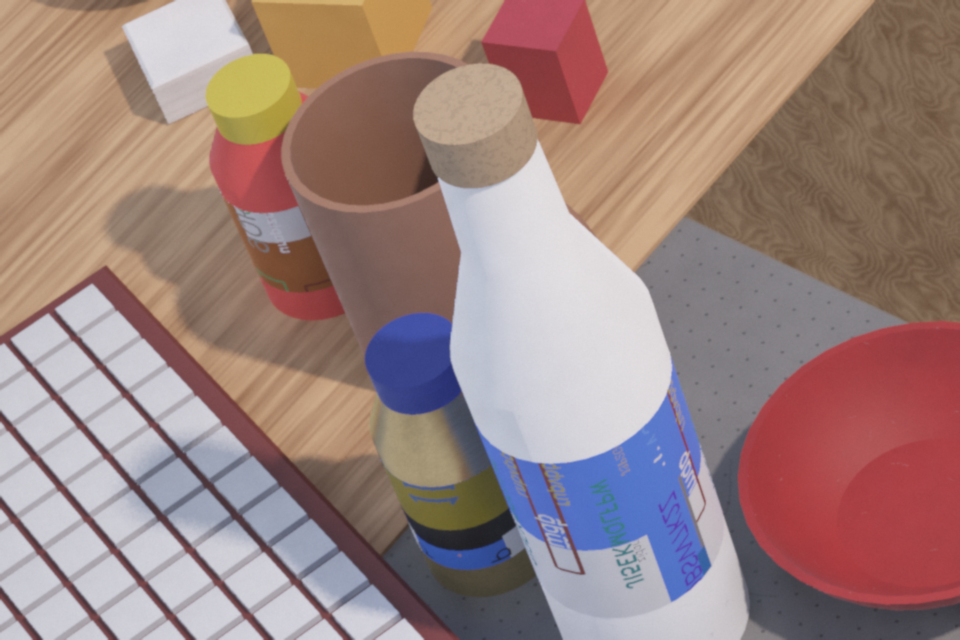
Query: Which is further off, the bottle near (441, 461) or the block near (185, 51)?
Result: The block.
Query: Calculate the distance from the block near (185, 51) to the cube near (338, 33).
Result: Approximately 6.5 centimetres.
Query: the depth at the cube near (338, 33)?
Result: Approximately 122.6 centimetres.
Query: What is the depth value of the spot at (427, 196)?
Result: Approximately 105.9 centimetres.
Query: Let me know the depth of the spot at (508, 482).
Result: Approximately 97.3 centimetres.
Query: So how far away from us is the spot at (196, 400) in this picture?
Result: Approximately 113.9 centimetres.
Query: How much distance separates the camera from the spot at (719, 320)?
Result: Approximately 112.7 centimetres.
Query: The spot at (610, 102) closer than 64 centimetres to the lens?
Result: No.
